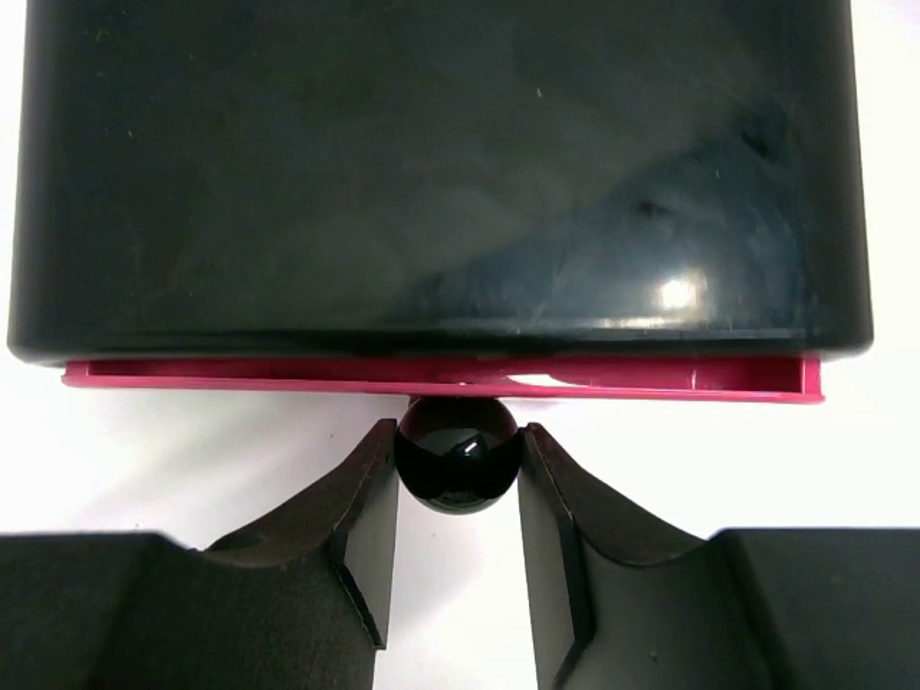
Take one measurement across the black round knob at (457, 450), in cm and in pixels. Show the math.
Actual size ≈ 2.5 cm
Edge pixels: (457, 398), (457, 512)
Apparent size = 512 - 398 = 114 px
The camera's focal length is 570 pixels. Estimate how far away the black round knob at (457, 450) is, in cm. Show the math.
Distance = focal length · actual size / apparent size = 570 · 2.5 / 114 = 12.5 cm
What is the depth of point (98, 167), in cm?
10.7
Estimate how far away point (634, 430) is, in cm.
29.7
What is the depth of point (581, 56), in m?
0.12
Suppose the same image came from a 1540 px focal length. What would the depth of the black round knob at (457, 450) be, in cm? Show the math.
Distance = focal length · actual size / apparent size = 1540 · 2.5 / 114 = 33.8 cm
